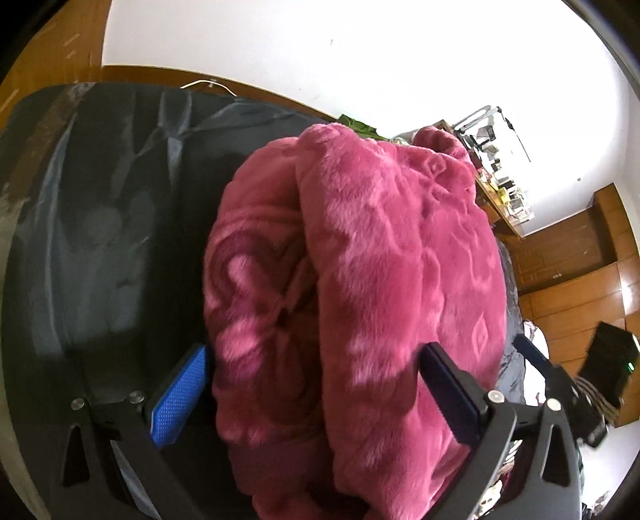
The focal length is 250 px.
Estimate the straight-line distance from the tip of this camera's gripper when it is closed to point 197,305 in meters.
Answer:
0.084

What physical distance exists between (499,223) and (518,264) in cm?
228.6

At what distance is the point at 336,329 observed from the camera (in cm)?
9.3

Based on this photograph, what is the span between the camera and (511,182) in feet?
5.559

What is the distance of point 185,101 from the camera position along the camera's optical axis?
0.591 feet

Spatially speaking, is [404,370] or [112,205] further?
[112,205]

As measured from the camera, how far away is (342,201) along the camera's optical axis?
9.9cm

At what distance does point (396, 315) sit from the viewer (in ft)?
0.303

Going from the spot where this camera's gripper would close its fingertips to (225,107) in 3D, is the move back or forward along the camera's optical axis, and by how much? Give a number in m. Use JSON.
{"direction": "forward", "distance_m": 0.070}

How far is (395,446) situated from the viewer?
79 millimetres

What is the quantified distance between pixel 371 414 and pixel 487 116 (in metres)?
1.975

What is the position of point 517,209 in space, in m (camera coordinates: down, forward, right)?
(-0.616, 1.750, 1.968)

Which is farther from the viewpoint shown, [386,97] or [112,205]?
[386,97]

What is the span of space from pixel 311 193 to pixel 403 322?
6.7 centimetres

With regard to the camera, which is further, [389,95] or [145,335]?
[389,95]

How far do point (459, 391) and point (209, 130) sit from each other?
0.261m

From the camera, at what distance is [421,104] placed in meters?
1.200

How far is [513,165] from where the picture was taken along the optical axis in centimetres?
158.8

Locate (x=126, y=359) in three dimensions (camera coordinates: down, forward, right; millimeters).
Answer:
(55, 113, -120)

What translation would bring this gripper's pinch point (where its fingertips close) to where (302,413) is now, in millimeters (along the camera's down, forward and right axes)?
(31, -29, -6)

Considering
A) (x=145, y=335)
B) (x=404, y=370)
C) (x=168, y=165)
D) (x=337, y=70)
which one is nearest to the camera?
(x=404, y=370)

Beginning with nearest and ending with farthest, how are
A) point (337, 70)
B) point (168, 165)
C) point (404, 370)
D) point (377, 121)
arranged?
point (404, 370), point (168, 165), point (337, 70), point (377, 121)

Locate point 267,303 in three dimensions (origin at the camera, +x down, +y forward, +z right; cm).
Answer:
(1.4, 10.9, -2.2)

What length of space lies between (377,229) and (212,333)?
8.8cm

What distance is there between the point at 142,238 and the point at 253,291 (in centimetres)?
10.6

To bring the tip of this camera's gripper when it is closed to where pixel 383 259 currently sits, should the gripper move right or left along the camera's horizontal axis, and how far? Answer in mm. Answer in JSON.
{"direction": "right", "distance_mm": 27}

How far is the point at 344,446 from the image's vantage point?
0.276 feet
